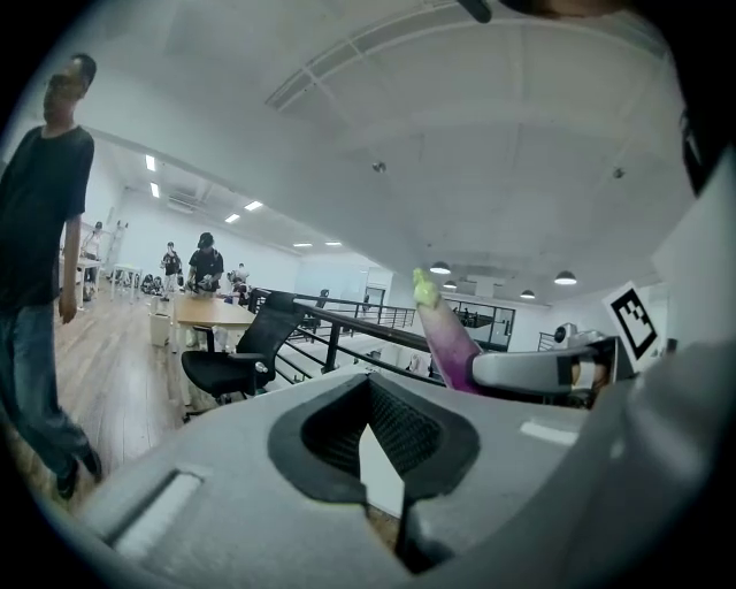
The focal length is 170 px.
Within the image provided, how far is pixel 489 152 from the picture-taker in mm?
2027

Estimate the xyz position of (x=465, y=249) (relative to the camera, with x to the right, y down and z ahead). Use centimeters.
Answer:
(321.3, -132.4, 513.5)

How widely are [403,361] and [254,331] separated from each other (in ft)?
25.26

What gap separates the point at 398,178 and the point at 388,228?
1527 millimetres

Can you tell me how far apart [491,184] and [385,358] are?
7527 millimetres

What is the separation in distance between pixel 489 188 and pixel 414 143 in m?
1.78

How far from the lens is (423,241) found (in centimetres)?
515.1

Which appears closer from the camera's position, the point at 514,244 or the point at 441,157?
the point at 441,157

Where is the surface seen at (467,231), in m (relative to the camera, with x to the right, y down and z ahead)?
(2.776, -1.593, 4.253)

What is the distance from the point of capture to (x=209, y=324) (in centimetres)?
106.1

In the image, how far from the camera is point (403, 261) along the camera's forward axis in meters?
5.89

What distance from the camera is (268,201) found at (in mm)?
1999

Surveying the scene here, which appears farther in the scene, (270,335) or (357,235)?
(357,235)

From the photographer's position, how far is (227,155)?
1.36 m

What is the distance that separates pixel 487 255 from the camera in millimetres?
5204

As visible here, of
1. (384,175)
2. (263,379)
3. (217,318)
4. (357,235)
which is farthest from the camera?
(357,235)

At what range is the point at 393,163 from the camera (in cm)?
271.1
